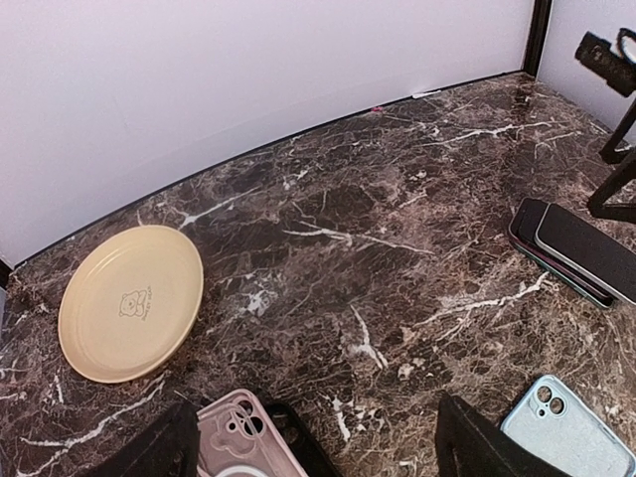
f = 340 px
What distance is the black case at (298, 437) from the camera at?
252 mm.
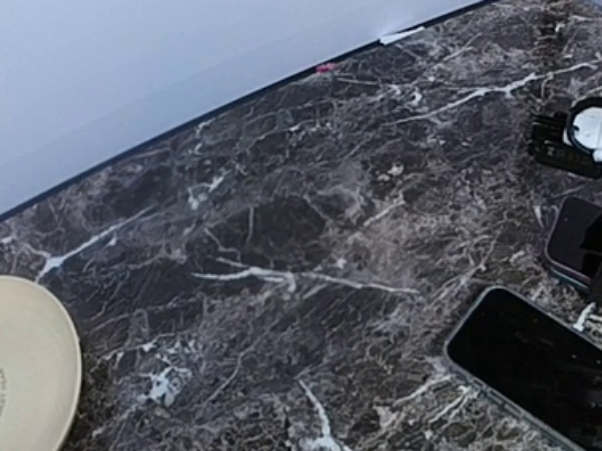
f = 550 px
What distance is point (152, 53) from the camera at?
494 mm.
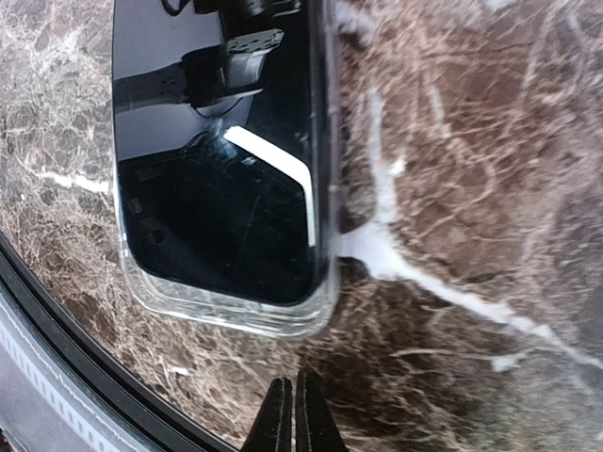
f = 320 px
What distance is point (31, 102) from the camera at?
124 mm.
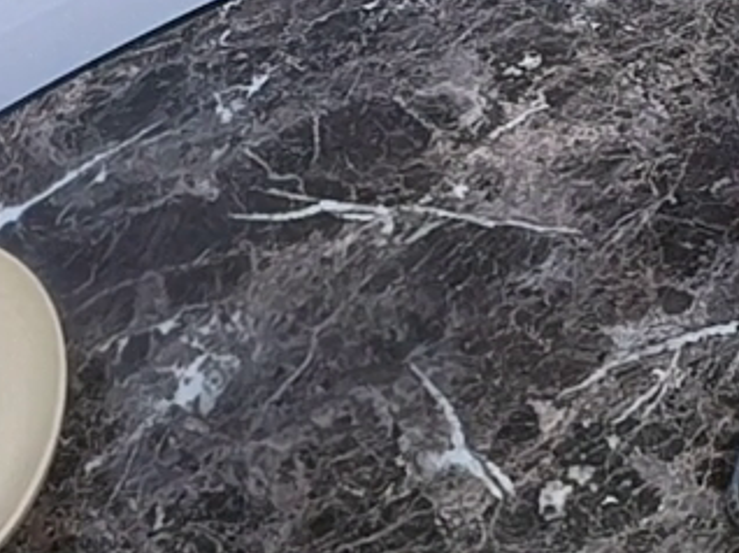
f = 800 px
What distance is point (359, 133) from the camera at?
422 mm.
